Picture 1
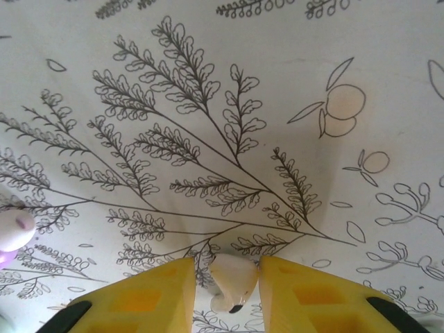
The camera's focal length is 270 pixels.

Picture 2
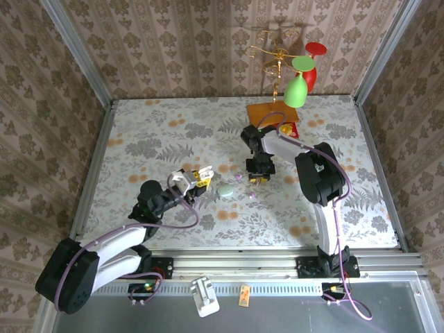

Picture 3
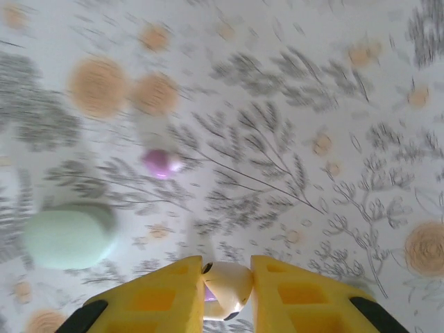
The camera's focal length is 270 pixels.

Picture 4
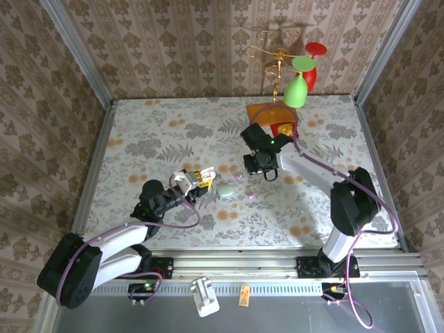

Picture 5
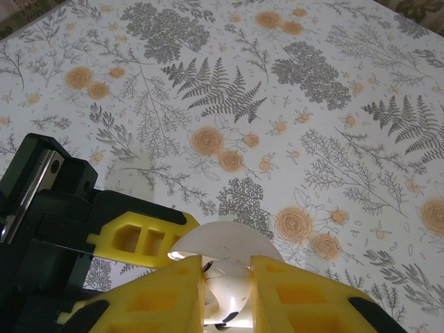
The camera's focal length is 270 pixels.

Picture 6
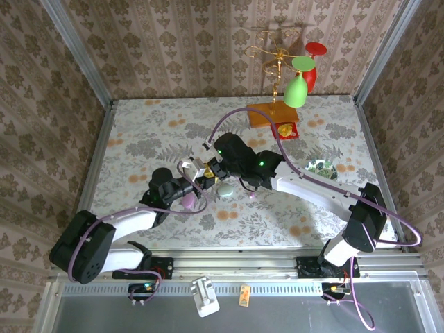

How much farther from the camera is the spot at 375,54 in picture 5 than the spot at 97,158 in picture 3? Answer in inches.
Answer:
8.3 inches.
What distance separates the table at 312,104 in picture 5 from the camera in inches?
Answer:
14.7 inches.
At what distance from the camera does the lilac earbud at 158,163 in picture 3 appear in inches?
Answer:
7.1 inches.
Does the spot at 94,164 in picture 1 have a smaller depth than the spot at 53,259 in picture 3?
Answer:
Yes.
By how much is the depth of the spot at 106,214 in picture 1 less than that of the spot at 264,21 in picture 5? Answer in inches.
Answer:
13.7 inches.
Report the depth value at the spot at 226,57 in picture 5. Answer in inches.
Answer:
16.0 inches.
